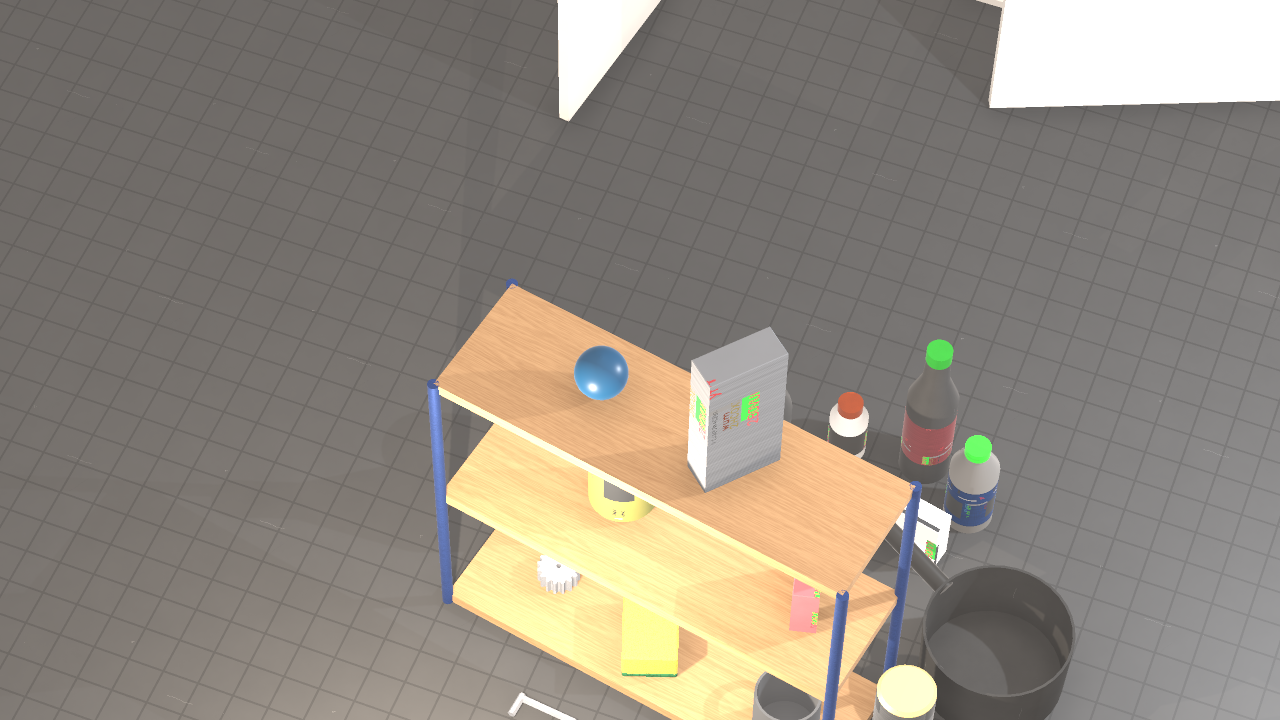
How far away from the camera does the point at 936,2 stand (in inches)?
174.59

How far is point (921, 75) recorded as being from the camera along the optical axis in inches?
171.79

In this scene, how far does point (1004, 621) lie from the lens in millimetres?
3894

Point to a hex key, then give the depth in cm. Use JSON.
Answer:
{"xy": [538, 706], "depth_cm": 382.0}

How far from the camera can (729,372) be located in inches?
131.11

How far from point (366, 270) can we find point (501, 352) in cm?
63.9

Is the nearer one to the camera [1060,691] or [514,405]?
[514,405]

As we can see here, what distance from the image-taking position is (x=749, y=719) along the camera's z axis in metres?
3.805

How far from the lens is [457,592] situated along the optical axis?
3.896 m

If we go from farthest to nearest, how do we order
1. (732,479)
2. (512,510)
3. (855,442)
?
(855,442) → (512,510) → (732,479)

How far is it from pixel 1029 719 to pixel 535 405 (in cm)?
69.9

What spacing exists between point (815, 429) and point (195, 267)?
0.790 meters

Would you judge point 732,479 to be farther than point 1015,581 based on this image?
No

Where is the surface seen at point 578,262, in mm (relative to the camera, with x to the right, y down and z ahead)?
(-76, -120, 4186)

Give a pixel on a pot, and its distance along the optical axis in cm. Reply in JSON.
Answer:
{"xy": [992, 640], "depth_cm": 387.9}

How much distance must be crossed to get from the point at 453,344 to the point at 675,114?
451 mm

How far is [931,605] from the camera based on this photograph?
381.0 centimetres

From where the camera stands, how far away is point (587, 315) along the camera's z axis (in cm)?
414.0

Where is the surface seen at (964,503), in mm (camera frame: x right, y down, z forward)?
(374, 165, 3917)
